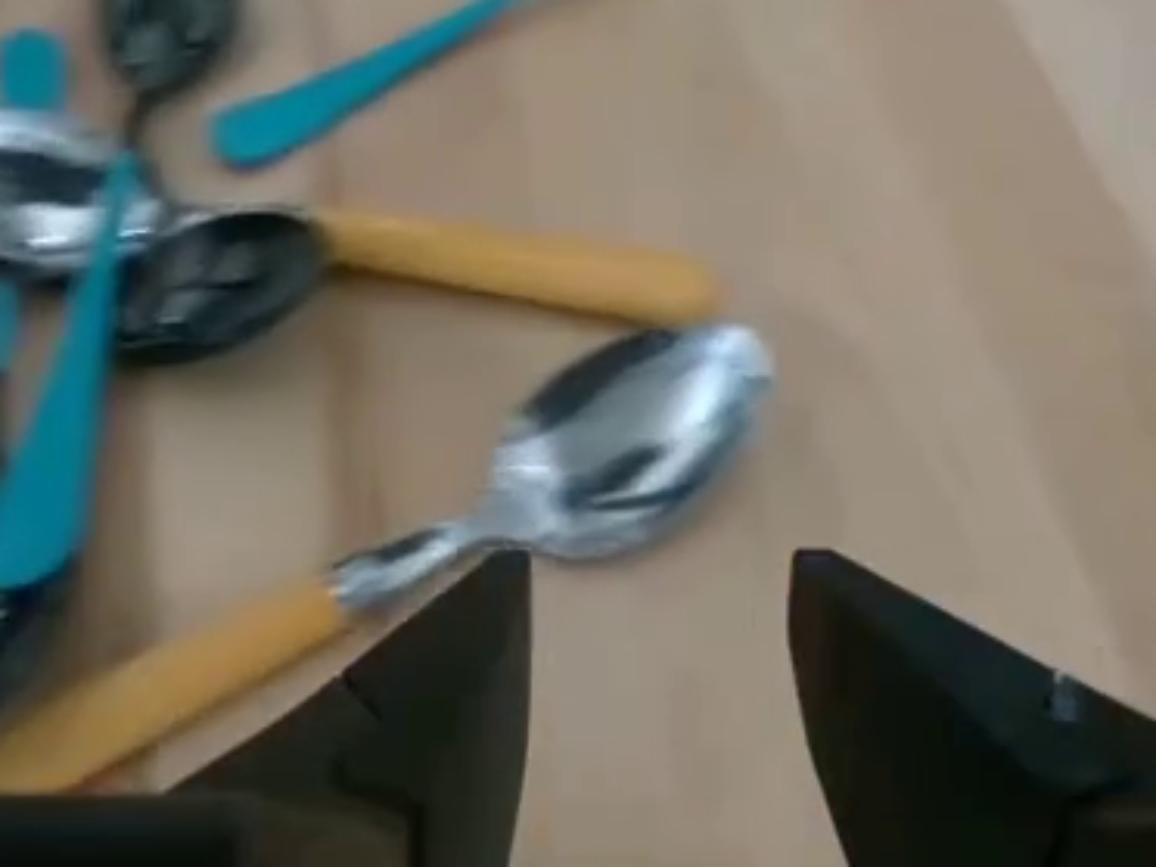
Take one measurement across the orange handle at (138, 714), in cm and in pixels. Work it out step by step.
Actual size ~ 1.5 cm
Edge pixels: (114, 670), (153, 741)
Apparent size = sqrt((153 - 114)**2 + (741 - 670)**2) = 81 px
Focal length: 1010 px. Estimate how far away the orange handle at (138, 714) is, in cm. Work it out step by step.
Distance from the camera = focal length * actual size / apparent size = 1010 * 1.5 / 81 = 18.7 cm
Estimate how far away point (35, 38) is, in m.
0.27
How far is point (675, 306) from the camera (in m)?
0.23
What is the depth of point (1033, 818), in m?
0.06
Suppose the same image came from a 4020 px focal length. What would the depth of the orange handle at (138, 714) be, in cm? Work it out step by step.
Distance from the camera = focal length * actual size / apparent size = 4020 * 1.5 / 81 = 74.4 cm
